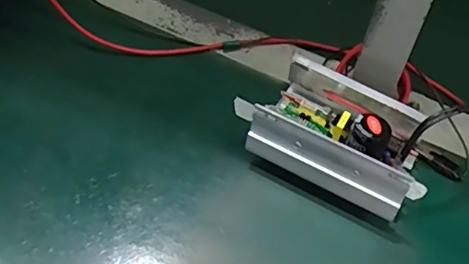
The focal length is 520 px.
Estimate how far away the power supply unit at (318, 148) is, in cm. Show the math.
Edges: (235, 97), (425, 192)
Actual size ≈ 18.1 cm
Size in the image = √((425 − 235)² + (192 − 97)²) = 212 px
Distance = focal length × actual size ÷ size in the image = 520 × 18.1 ÷ 212 = 44.4 cm
